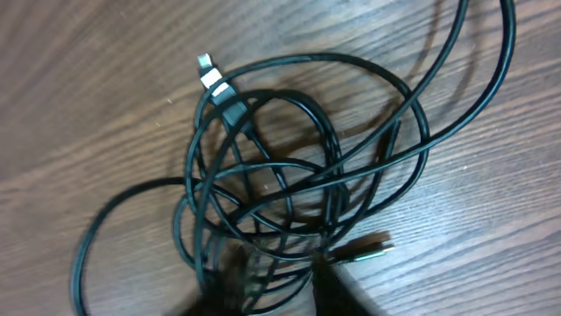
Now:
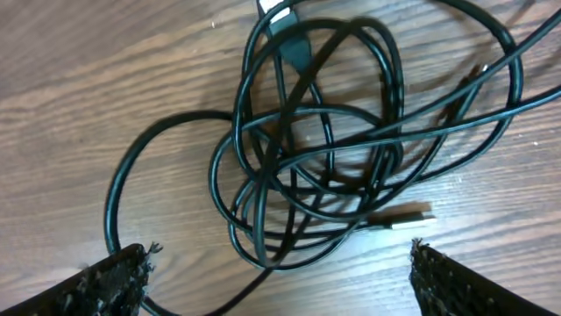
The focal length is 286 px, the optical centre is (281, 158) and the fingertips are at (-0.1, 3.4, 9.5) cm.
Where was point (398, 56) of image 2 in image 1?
[322, 111]
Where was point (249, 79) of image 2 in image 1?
[193, 148]
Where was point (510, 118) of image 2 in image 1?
[426, 152]
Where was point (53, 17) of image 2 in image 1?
[38, 109]
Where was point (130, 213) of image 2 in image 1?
[117, 274]
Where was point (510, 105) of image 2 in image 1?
[424, 141]
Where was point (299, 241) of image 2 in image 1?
[270, 284]
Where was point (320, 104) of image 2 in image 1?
[267, 157]
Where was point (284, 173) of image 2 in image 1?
[246, 221]
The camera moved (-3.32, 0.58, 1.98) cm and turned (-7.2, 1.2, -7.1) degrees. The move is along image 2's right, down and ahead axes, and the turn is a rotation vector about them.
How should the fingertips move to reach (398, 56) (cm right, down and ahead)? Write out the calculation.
Match in image 1: (322, 111)
Lens distortion: small
With the camera's turn undone = (322, 111) rotated by (7.2, -1.2, 7.1) degrees = (325, 79)
Shift in x = 325 - 398 = -73 px
Pixels from centre = 325 - 281 = 44 px
Depth = (focal length * move right - pixels from centre * move ahead) / shift = (286 * (-3.32) - 44 * 1.98) / (-73) = (-949.52 - 87.12) / (-73) = -1036.64 / (-73) = 14.2 cm
Right of the camera = (x - centre x) * depth / focal length = (398 - 281) * 14.2 / 286 = 5.8 cm
Down from the camera = (y - centre y) * depth / focal length = (56 - 158) * 14.2 / 286 = -5.1 cm
From the fingertips = (right, down, depth) - fingertips = (5.8, -5.1, 14.2) - (-0.1, 3.4, 9.5) = (5.9, -8.5, 4.7) cm
Between the fingers? no
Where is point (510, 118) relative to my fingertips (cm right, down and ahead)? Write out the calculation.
Match in image 1: (426, 152)
Lens distortion: small
With the camera's turn undone = (426, 152) rotated by (7.2, -1.2, 7.1) degrees = (421, 134)
Shift in x = 421 - 510 = -89 px
Pixels from centre = 421 - 281 = 140 px
Depth = (focal length * move right - pixels from centre * move ahead) / shift = (286 * (-3.32) - 140 * 1.98) / (-89) = (-949.52 - 277.2) / (-89) = -1226.72 / (-89) = 13.8 cm
Right of the camera ≈ 11.2 cm
Down from the camera ≈ -1.9 cm
From the fingertips = (right, down, depth) - fingertips = (11.2, -1.9, 13.8) - (-0.1, 3.4, 9.5) = (11.3, -5.3, 4.3) cm
Between the fingers? no
